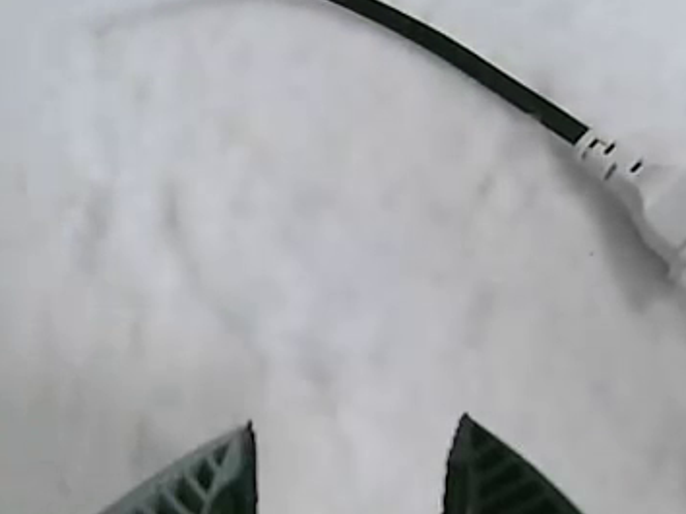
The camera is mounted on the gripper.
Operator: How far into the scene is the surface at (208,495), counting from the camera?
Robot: Roughly 108 mm.
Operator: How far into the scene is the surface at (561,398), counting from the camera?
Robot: Roughly 188 mm.
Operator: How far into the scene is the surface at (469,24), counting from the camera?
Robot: Roughly 222 mm.
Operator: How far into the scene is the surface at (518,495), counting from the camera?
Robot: Roughly 111 mm.
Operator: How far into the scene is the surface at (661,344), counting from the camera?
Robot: Roughly 190 mm.
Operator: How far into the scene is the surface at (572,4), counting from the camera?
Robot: Roughly 221 mm.
